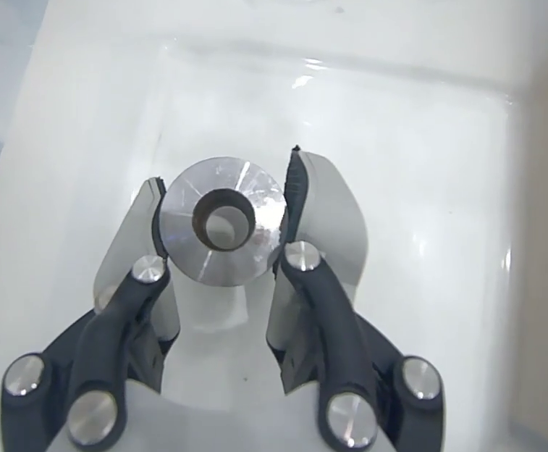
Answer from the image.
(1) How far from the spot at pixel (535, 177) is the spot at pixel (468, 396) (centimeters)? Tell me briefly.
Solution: Around 9.7 cm, point to point.
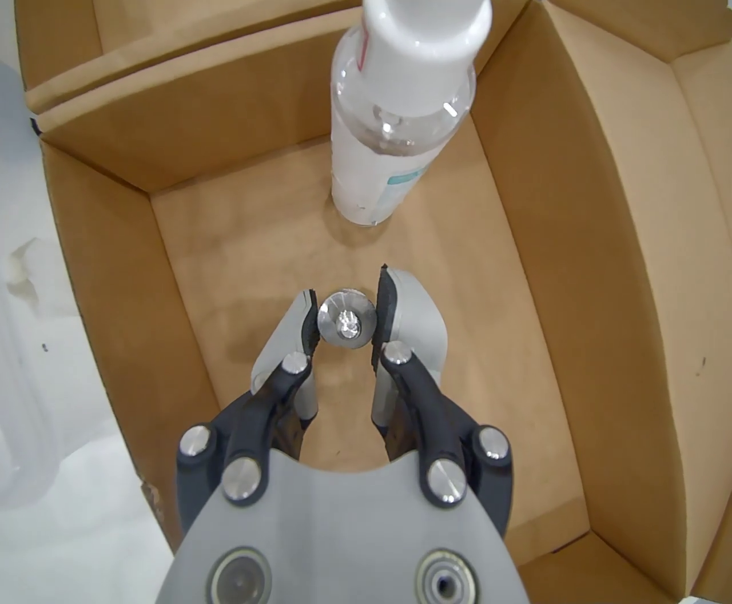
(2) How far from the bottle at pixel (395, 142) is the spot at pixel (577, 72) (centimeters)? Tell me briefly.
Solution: Around 10.2 cm, point to point.
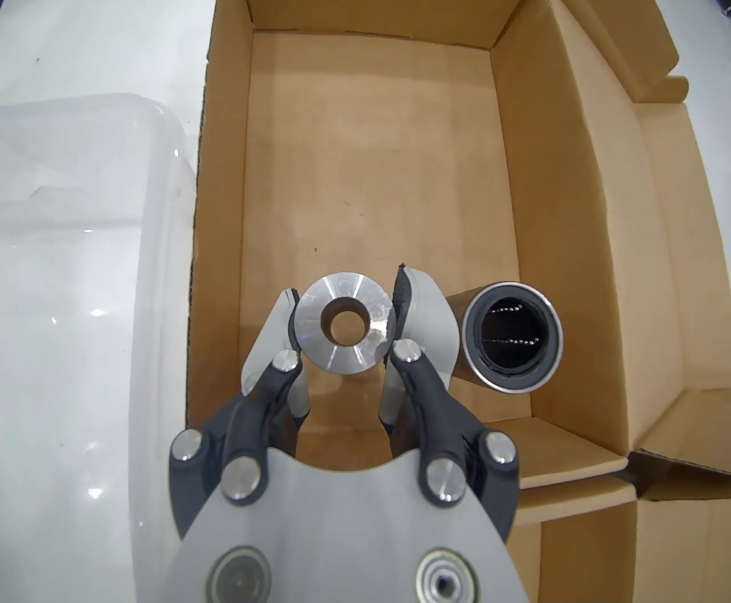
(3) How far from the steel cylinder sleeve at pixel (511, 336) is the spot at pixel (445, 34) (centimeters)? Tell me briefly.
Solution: Around 24.8 cm, point to point.
